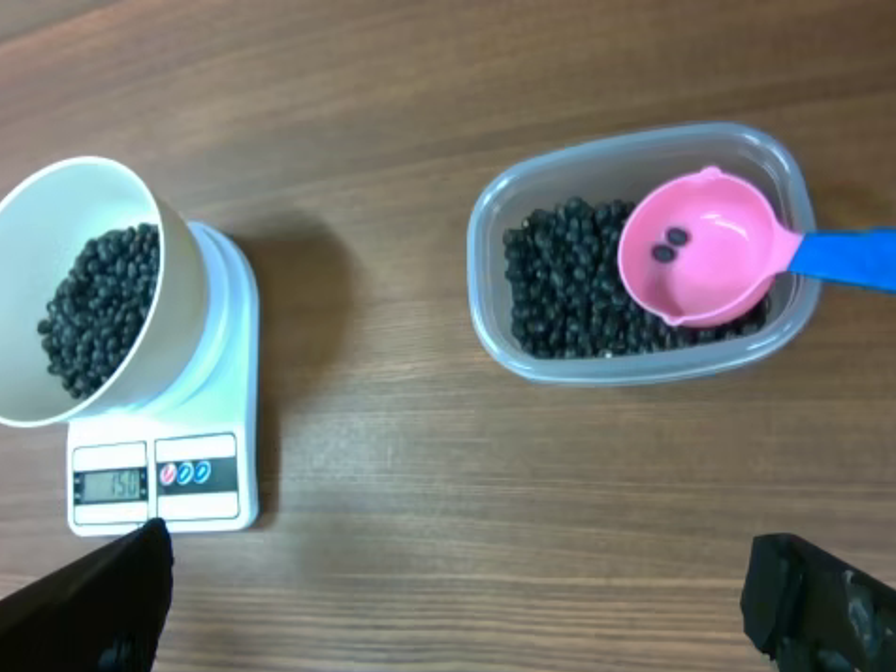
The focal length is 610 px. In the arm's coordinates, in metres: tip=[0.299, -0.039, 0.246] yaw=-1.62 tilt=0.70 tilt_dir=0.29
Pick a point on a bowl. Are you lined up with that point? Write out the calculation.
Bowl: pixel (83, 198)
Spot straight below the gripper: (598, 503)
Error right in the image ≈ -0.322 m
Error up in the image ≈ 0.193 m
Image right, in the arm's axes = (cos(yaw), sin(yaw)) = (cos(-1.62), sin(-1.62)) = (-0.049, -0.999)
Image up, in the arm's axes = (-sin(yaw), cos(yaw)) = (0.999, -0.049)
Move = error right × image right + error up × image up = -0.322 × (-0.049, -0.999) + 0.193 × (0.999, -0.049) = (0.209, 0.312) m
New position = tip + move = (0.299, -0.039) + (0.209, 0.312) = (0.508, 0.273) m
Distance to move = √(0.209² + 0.312²) = 0.376 m
Lined up (within 0.02 m)? 0.376 ≥ 0.02, so no
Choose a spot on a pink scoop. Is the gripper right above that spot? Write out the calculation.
Pink scoop: pixel (697, 290)
Spot straight below the gripper: (598, 503)
Error right in the image ≈ 0.058 m
Error up in the image ≈ 0.107 m
Image right, in the arm's axes = (cos(yaw), sin(yaw)) = (cos(-1.62), sin(-1.62)) = (-0.049, -0.999)
Image up, in the arm's axes = (-sin(yaw), cos(yaw)) = (0.999, -0.049)
Move = error right × image right + error up × image up = 0.058 × (-0.049, -0.999) + 0.107 × (0.999, -0.049) = (0.104, -0.063) m
New position = tip + move = (0.299, -0.039) + (0.104, -0.063) = (0.403, -0.102) m
Distance to move = √(0.104² + (-0.063)²) = 0.122 m
Lined up (within 0.02 m)? 0.122 ≥ 0.02, so no
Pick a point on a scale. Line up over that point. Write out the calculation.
Scale: pixel (162, 454)
Spot straight below the gripper: (598, 503)
Error right in the image ≈ -0.286 m
Error up in the image ≈ 0.028 m
Image right, in the arm's axes = (cos(yaw), sin(yaw)) = (cos(-1.62), sin(-1.62)) = (-0.049, -0.999)
Image up, in the arm's axes = (-sin(yaw), cos(yaw)) = (0.999, -0.049)
Move = error right × image right + error up × image up = -0.286 × (-0.049, -0.999) + 0.028 × (0.999, -0.049) = (0.042, 0.284) m
New position = tip + move = (0.299, -0.039) + (0.042, 0.284) = (0.341, 0.245) m
Distance to move = √(0.042² + 0.284²) = 0.287 m
Lined up to begin with (within 0.02 m)? 0.287 ≥ 0.02, so no
